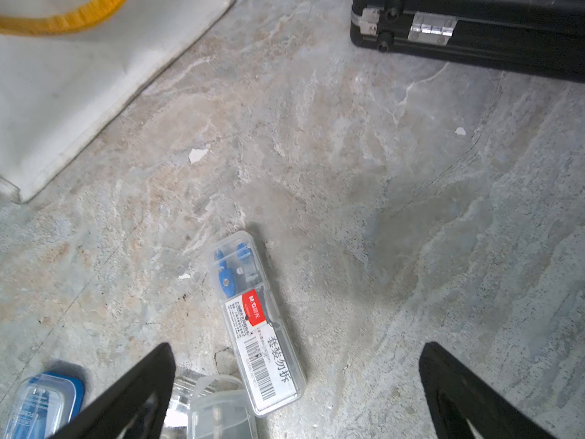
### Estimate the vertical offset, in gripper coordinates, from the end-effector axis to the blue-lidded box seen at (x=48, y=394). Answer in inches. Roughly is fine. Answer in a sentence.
The TCP, moving up or down in the gripper's frame to center on the blue-lidded box seen at (x=48, y=394), needs to go 5 inches down.

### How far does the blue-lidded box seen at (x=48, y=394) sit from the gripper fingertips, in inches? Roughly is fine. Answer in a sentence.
The gap between the jaw tips and the blue-lidded box seen at (x=48, y=394) is about 9 inches.

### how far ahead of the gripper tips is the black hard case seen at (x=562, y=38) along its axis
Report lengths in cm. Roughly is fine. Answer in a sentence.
The black hard case seen at (x=562, y=38) lies ahead of the gripper tips, along the gripper axis, by 15 centimetres.

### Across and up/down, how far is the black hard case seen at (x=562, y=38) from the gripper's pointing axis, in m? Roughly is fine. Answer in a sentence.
The alignment correction needed for the black hard case seen at (x=562, y=38) in the gripper's own frame is 0.19 metres right and 0.12 metres up.

